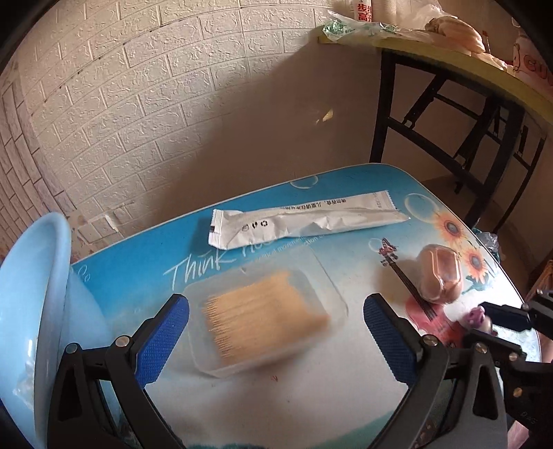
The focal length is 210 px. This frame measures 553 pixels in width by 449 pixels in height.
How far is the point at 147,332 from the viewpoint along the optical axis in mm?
71

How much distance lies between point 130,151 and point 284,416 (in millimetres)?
662

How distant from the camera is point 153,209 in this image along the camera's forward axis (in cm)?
63.5

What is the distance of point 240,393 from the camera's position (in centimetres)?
10.4

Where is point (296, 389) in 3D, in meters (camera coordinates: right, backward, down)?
(0.013, -0.104, 0.094)

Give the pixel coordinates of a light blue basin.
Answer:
[31, 293]

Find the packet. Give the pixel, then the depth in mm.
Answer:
(304, 221), 172 mm

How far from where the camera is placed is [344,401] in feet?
0.307

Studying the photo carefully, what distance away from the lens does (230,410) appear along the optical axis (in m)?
0.096

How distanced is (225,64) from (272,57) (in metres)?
0.121

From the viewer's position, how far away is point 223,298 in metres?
0.147

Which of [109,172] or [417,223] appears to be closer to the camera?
[417,223]

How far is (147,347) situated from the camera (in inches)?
2.51

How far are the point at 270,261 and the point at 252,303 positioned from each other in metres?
0.042

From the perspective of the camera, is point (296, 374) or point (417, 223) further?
point (417, 223)

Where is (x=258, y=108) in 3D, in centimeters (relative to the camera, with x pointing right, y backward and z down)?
(-4.8, -51.4, -34.9)

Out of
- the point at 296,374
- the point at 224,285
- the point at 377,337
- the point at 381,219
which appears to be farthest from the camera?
the point at 381,219

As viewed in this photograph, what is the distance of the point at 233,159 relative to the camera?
609 mm

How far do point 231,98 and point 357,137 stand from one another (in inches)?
17.88
